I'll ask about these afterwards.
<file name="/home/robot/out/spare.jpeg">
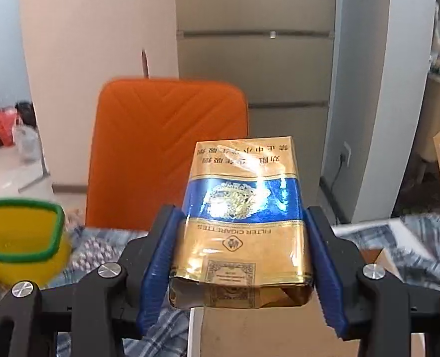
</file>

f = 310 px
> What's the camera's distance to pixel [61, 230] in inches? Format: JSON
{"estimate_in": 13.6}
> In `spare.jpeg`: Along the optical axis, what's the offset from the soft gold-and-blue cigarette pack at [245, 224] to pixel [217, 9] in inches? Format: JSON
{"estimate_in": 28.1}
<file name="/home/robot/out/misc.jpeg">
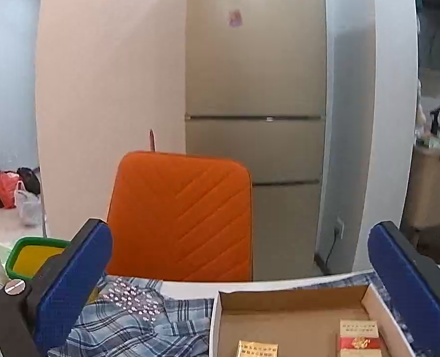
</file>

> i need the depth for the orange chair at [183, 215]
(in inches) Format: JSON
{"estimate_in": 27.9}
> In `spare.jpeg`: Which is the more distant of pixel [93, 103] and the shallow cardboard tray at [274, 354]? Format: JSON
{"estimate": "pixel [93, 103]"}
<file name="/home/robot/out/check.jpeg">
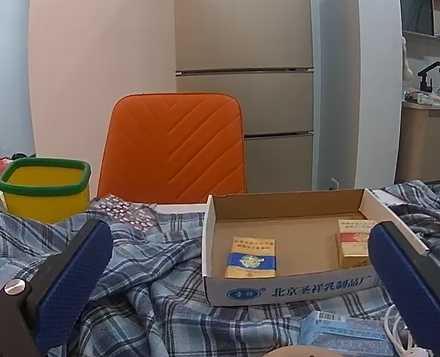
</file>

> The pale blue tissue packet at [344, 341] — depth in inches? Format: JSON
{"estimate_in": 7.8}
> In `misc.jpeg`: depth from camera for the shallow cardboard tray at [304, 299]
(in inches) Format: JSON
{"estimate_in": 16.9}
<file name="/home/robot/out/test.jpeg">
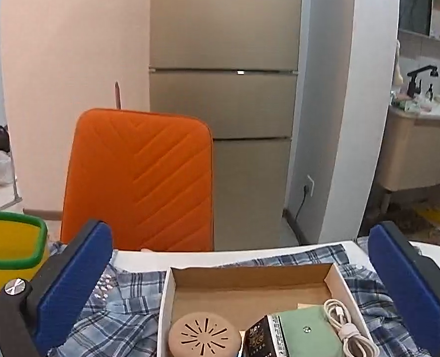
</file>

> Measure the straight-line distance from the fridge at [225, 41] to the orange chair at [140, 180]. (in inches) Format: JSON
{"estimate_in": 21.9}
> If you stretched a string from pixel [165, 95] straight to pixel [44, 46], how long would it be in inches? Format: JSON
{"estimate_in": 34.5}
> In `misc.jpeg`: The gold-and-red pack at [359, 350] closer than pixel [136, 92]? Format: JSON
{"estimate": true}
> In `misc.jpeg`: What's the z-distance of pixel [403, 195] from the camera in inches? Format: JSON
{"estimate_in": 49.6}
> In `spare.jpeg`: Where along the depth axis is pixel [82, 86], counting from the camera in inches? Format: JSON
{"estimate_in": 56.6}
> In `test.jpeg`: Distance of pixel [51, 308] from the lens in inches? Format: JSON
{"estimate_in": 2.8}
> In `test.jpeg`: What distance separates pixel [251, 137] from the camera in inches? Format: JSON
{"estimate_in": 43.1}
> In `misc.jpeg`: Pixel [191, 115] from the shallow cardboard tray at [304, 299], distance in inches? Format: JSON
{"estimate_in": 30.3}
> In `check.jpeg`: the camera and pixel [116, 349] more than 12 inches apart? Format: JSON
{"estimate": false}
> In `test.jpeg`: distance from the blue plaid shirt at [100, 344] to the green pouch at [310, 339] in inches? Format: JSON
{"estimate_in": 9.6}
